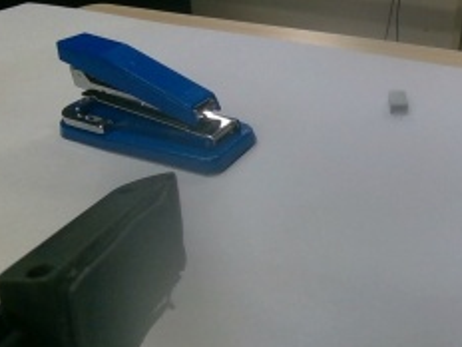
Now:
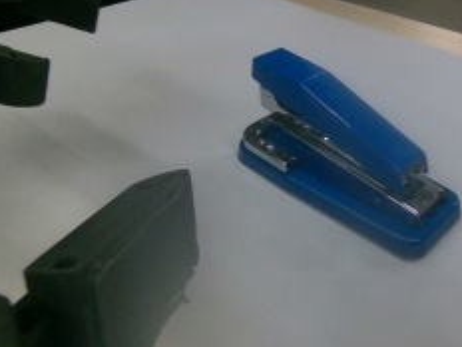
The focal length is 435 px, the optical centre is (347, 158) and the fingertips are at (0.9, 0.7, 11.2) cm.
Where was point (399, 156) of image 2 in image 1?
[190, 97]
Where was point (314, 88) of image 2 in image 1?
[116, 58]
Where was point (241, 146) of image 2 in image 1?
[62, 124]
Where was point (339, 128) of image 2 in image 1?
[140, 85]
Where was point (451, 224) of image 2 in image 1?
[249, 146]
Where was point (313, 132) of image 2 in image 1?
[121, 96]
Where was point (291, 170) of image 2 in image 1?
[109, 131]
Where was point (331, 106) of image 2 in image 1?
[131, 69]
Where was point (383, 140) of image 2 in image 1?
[177, 87]
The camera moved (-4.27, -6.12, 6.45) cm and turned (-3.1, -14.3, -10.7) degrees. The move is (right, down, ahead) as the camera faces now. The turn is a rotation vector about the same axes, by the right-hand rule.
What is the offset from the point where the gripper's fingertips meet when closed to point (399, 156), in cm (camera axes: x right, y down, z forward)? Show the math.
In image 1: (190, 97)
Lens distortion: small
With the camera's turn undone = (190, 97) rotated by (3.1, 14.3, 10.7) degrees = (319, 59)
Parallax in y = 59 - 156 = -97 px
Pixels from centre = 59 - 158 = -99 px
Depth = (focal length * move down - pixels from centre * move ahead) / parallax = (435 * (-6.12) - (-99) * 6.45) / (-97) = (-2662.2 - (-638.55)) / (-97) = -2023.65 / (-97) = 20.9 cm
Right of the camera = (x - centre x) * depth / focal length = (399 - 347) * 20.9 / 435 = 2.5 cm
Down from the camera = (y - centre y) * depth / focal length = (156 - 158) * 20.9 / 435 = -0.1 cm
From the fingertips = (right, down, depth) - fingertips = (2.5, -0.1, 20.9) - (0.9, 0.7, 11.2) = (1.6, -0.8, 9.7) cm
Between the fingers? no
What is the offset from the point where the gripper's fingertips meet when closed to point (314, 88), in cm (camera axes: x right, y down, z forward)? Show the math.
In image 1: (116, 58)
Lens distortion: small
With the camera's turn undone = (116, 58) rotated by (3.1, 14.3, 10.7) degrees = (260, 14)
Parallax in y = 14 - 88 = -74 px
Pixels from centre = 14 - 158 = -144 px
Depth = (focal length * move down - pixels from centre * move ahead) / parallax = (435 * (-6.12) - (-144) * 6.45) / (-74) = (-2662.2 - (-928.8)) / (-74) = -1733.4 / (-74) = 23.4 cm
Right of the camera = (x - centre x) * depth / focal length = (314 - 347) * 23.4 / 435 = -1.8 cm
Down from the camera = (y - centre y) * depth / focal length = (88 - 158) * 23.4 / 435 = -3.8 cm
From the fingertips = (right, down, depth) - fingertips = (-1.8, -3.8, 23.4) - (0.9, 0.7, 11.2) = (-2.7, -4.5, 12.2) cm
Between the fingers? no
